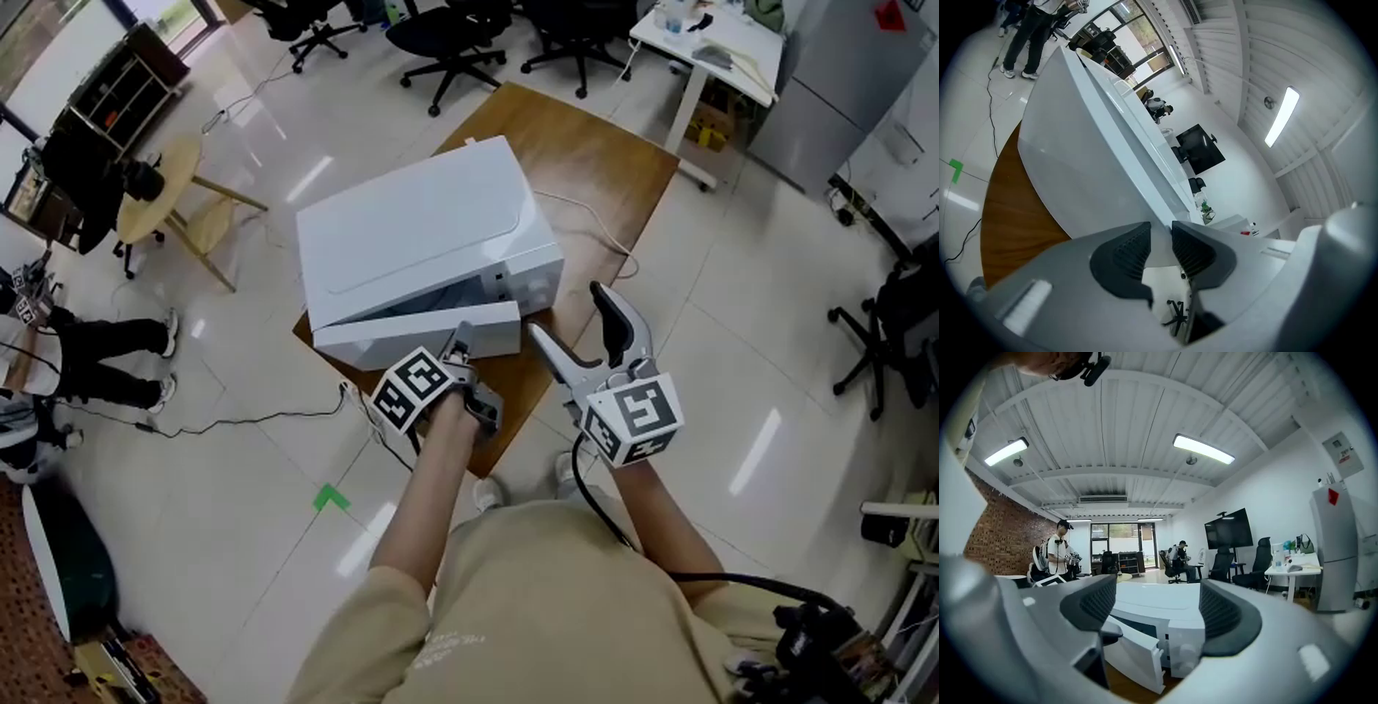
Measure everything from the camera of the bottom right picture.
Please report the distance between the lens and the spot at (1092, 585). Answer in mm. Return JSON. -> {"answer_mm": 60}
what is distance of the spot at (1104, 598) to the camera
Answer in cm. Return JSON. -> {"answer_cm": 6.5}
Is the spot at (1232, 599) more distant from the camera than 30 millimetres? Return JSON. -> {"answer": true}
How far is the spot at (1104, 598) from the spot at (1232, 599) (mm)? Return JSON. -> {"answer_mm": 90}
